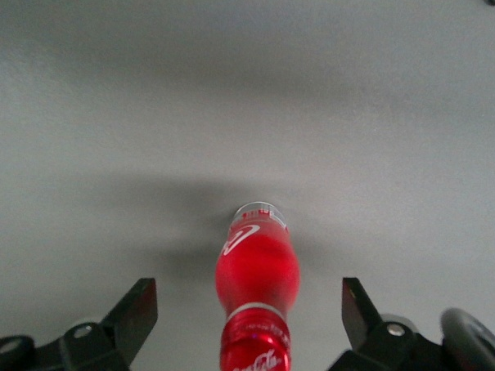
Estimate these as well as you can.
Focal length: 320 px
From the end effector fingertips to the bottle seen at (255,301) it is 2 centimeters.
